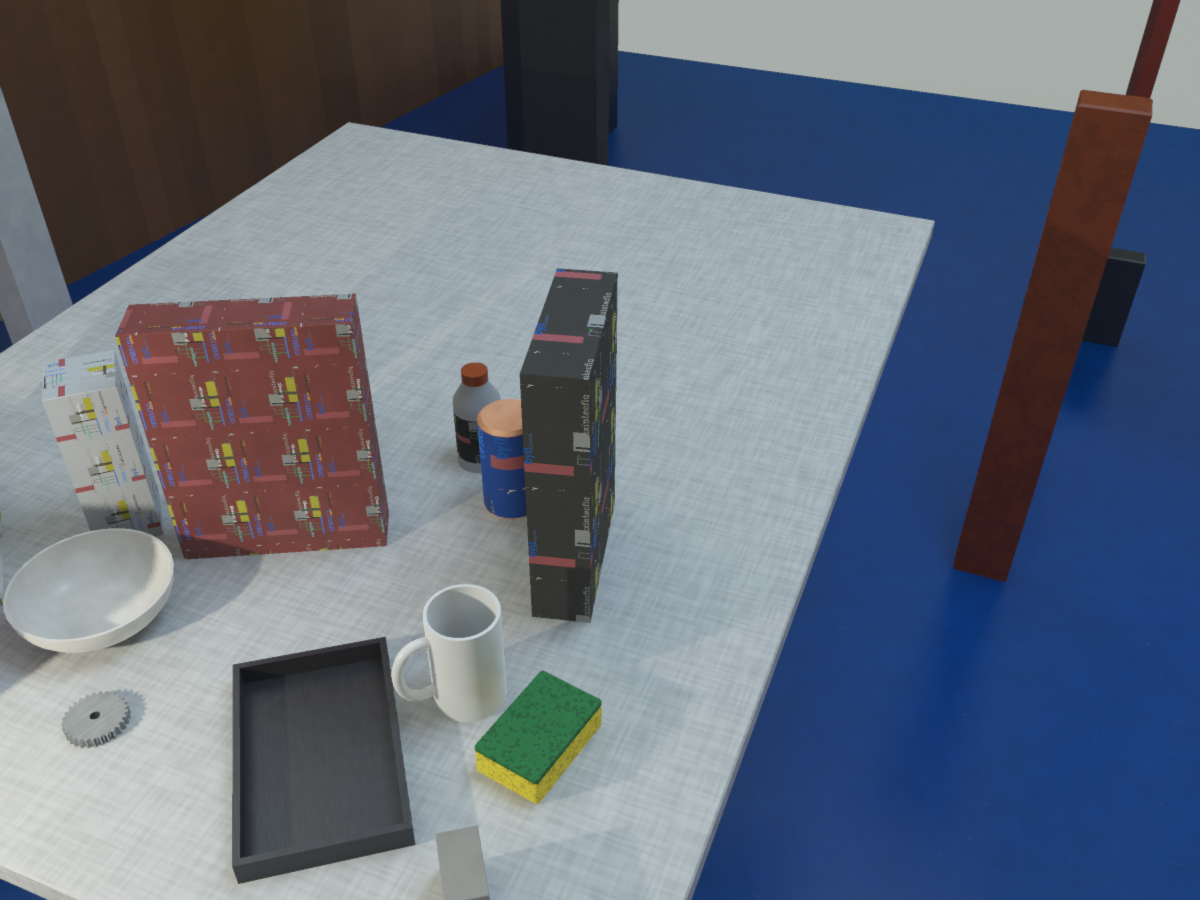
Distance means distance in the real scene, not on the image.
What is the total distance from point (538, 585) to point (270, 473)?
11.59 inches

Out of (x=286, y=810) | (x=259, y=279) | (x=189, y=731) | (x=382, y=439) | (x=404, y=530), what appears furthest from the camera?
(x=259, y=279)

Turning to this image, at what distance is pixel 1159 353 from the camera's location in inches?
127.50

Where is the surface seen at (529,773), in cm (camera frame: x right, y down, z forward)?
(-5.9, 27.0, 93.5)

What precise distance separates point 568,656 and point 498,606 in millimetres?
129

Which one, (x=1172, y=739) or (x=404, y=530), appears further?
(x=1172, y=739)

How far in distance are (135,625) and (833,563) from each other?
1779mm

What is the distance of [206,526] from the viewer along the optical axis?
116.1 centimetres

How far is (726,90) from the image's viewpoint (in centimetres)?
488.8

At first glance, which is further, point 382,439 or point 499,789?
point 382,439

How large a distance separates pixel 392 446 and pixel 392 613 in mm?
277

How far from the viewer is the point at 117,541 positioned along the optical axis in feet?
3.80

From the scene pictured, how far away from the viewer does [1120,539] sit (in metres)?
2.61

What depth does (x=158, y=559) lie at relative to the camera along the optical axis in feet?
3.76

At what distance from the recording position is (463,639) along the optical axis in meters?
0.95

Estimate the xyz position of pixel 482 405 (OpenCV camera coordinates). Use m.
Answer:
(-0.131, -0.050, 1.247)

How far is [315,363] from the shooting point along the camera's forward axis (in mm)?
1053
